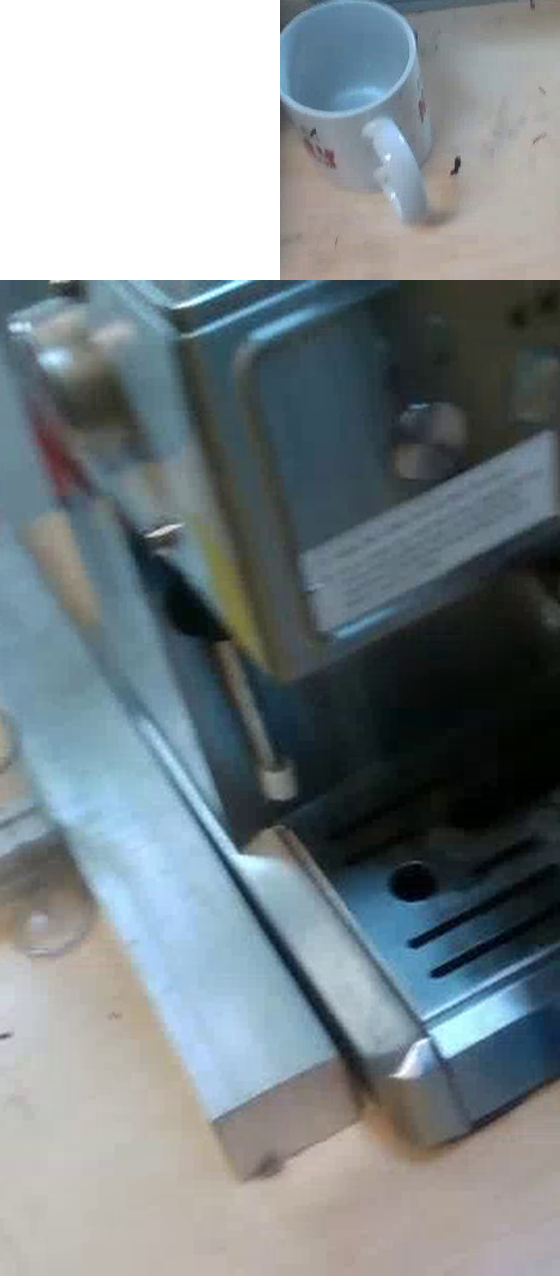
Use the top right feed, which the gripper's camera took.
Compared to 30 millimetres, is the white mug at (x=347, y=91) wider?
Yes.
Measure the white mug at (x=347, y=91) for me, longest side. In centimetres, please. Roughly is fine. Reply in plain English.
The estimated length of the white mug at (x=347, y=91) is 12 centimetres.
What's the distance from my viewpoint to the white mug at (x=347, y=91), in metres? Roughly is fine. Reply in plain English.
In camera coordinates, the white mug at (x=347, y=91) has a depth of 0.46 metres.
